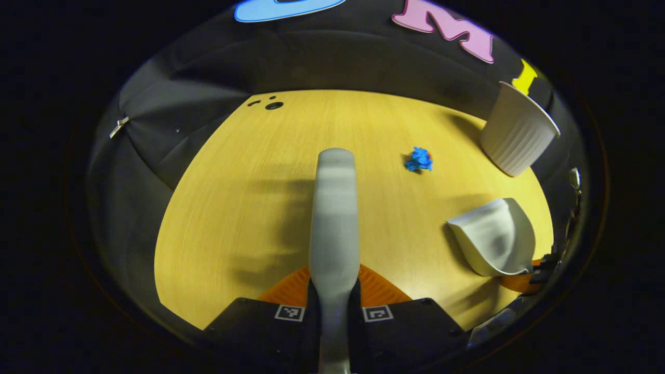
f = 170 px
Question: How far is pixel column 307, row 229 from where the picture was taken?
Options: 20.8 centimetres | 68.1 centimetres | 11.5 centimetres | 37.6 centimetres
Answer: 20.8 centimetres

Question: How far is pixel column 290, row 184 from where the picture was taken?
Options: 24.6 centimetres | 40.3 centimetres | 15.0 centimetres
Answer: 24.6 centimetres

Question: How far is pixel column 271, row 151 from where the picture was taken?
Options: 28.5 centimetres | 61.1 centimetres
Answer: 28.5 centimetres

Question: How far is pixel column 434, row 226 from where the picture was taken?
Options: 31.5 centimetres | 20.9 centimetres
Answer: 20.9 centimetres

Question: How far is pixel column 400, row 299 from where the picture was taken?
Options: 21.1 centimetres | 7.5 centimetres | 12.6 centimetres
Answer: 7.5 centimetres

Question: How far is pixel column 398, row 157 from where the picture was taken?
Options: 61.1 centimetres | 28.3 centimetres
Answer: 28.3 centimetres

